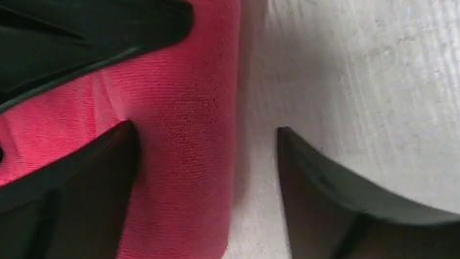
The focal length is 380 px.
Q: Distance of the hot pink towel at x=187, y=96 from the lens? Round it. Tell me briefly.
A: Approximately 14 cm.
